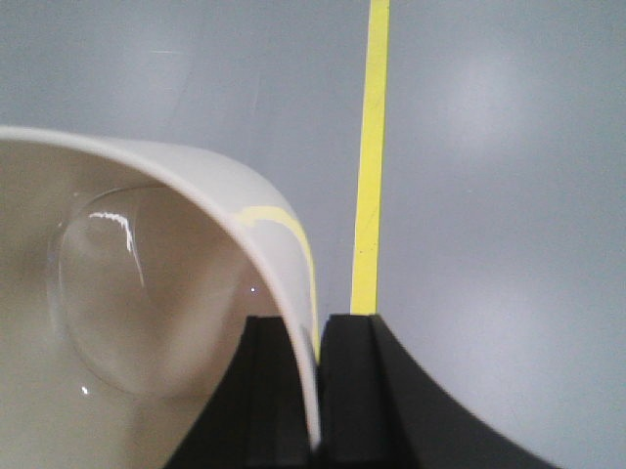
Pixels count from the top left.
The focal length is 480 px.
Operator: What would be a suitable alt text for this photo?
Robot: Black gripper fingers at the rim of a white cup-like object above a grey surface with a yellow line.
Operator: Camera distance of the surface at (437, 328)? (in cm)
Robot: 109.0 cm.
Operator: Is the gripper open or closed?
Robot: Closed, on a rim
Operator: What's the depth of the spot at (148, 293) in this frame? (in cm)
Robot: 20.9 cm.
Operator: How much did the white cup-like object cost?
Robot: Can't tell from the photo
